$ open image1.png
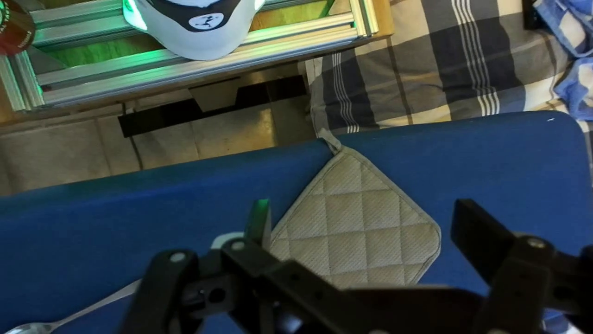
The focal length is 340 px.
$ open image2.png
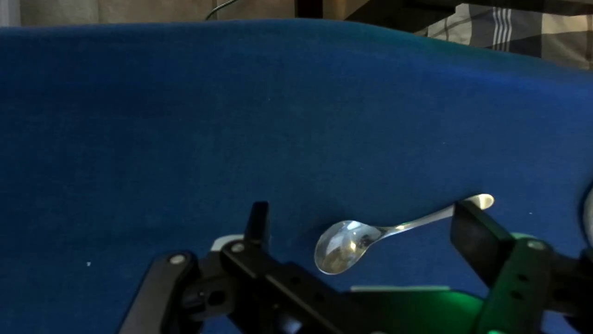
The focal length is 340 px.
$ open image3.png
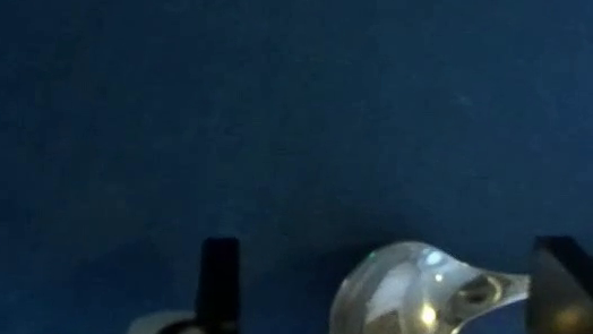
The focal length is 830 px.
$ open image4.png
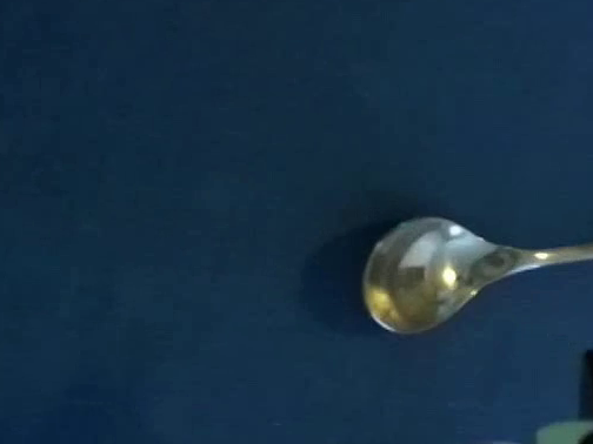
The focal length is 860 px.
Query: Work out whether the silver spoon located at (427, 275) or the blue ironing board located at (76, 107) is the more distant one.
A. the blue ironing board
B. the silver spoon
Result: B
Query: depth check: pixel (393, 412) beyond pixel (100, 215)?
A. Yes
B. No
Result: A
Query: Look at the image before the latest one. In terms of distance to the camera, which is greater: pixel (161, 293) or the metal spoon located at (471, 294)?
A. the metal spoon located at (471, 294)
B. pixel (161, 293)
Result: A
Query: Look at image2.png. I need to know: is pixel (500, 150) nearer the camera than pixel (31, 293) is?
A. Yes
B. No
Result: B
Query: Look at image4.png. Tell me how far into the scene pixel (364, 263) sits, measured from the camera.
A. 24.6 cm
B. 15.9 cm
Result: A
